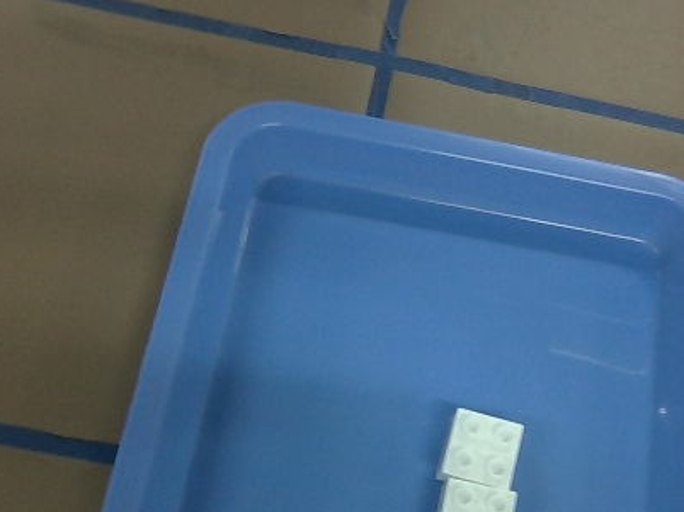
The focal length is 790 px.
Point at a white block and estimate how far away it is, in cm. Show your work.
Location: (484, 443)
Endpoints: (447, 442), (517, 459)
Apparent size = sqrt((517 - 447)**2 + (459 - 442)**2) = 72 px
True size ~ 3.3 cm
Distance from the camera = focal length * true size / apparent size = 790 * 3.3 / 72 = 36.2 cm
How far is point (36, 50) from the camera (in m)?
0.414
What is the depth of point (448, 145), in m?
0.397
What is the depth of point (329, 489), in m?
0.365
